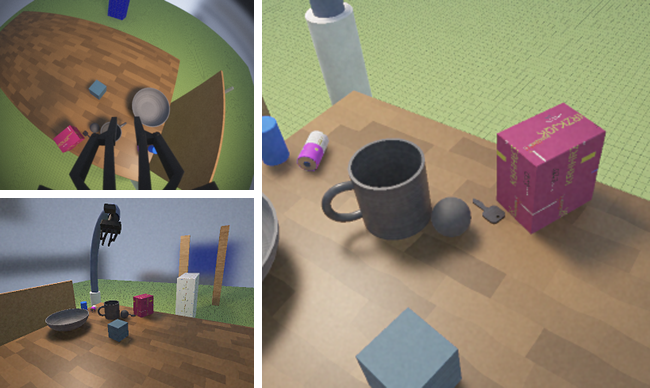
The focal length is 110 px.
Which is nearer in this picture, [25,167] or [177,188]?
[25,167]

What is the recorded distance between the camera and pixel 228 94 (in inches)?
66.95

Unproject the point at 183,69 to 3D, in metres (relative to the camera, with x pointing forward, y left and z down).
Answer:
(1.603, -0.895, -0.401)

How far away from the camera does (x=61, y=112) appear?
454 millimetres

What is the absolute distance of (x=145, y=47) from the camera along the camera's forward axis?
69.1 cm

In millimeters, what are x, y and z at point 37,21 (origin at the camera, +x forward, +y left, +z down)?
(648, 840, -691)

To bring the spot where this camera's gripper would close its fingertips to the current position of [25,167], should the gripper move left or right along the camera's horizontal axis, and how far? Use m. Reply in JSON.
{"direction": "left", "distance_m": 1.177}

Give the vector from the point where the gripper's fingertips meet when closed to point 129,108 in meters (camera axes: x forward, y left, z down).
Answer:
(0.382, -0.014, 0.029)

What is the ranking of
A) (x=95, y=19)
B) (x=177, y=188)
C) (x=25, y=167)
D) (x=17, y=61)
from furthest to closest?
(x=95, y=19) > (x=177, y=188) > (x=25, y=167) > (x=17, y=61)

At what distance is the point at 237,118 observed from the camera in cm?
153.9

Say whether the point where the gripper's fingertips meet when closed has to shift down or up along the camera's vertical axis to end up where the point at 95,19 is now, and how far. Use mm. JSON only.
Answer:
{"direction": "up", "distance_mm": 1455}

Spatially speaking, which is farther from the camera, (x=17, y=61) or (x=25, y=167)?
(x=25, y=167)

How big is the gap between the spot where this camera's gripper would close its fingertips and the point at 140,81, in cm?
46.2

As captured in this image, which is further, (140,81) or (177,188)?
(177,188)

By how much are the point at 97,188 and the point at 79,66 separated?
1.16 m

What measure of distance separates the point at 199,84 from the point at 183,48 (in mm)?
776

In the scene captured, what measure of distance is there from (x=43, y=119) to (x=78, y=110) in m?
0.19

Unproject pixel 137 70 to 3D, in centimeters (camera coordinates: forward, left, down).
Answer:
(61.0, -6.1, -13.8)

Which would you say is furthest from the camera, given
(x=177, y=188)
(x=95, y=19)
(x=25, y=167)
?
(x=95, y=19)

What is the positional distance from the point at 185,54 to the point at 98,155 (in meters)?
2.06

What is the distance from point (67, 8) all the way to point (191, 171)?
3.27 m

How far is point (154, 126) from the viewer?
1.521 ft

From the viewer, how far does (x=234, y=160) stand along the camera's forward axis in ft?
3.88

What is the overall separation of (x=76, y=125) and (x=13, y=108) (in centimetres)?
134.2

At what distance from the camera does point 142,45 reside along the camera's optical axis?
0.69 m

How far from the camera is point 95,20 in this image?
168.7cm

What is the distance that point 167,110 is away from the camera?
20.03 inches
